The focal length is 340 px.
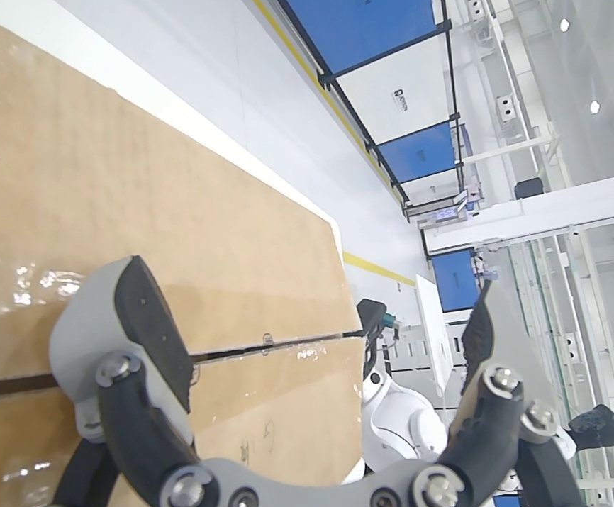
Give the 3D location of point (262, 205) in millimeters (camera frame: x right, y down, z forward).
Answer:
(-29, -32, 224)

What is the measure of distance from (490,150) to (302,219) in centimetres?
617.0

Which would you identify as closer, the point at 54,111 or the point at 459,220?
the point at 54,111

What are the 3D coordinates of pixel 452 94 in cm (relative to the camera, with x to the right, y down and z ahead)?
(146.0, -159.7, 337.3)

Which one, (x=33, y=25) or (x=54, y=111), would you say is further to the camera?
(x=33, y=25)

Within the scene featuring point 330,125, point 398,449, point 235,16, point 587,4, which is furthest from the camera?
point 587,4

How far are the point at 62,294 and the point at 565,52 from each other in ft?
24.434

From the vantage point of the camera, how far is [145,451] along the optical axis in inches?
2.81

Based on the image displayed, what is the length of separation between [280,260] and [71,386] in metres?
0.149

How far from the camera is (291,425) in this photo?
0.204m

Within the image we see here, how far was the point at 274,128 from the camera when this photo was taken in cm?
211.9

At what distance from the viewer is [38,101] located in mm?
113

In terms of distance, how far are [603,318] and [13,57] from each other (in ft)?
23.681

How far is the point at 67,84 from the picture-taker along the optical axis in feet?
0.410

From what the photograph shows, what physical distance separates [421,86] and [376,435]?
11.599ft

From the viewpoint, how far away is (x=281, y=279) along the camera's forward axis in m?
0.221

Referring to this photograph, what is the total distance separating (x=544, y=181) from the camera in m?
5.518

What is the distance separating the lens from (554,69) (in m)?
5.403

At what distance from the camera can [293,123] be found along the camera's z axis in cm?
240.3

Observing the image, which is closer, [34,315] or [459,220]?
[34,315]

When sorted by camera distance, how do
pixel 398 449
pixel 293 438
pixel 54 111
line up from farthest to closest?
pixel 398 449
pixel 293 438
pixel 54 111

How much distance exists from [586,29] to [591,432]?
6093 mm

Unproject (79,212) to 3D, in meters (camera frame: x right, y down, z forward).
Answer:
(-0.078, -0.014, 0.116)
